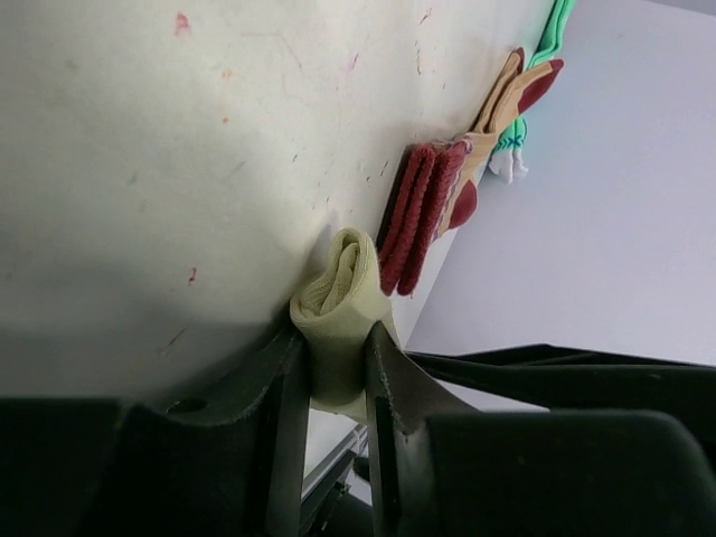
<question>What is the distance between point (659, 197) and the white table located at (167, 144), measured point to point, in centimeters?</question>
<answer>Roughly 71.3 cm</answer>
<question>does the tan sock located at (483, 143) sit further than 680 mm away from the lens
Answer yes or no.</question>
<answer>No</answer>
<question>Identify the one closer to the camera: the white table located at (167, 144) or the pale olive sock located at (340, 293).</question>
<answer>The white table</answer>
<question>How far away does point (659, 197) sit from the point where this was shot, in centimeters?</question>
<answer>Roughly 60.7 cm</answer>
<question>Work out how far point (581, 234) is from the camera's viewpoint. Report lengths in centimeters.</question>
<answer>Roughly 62.5 cm</answer>
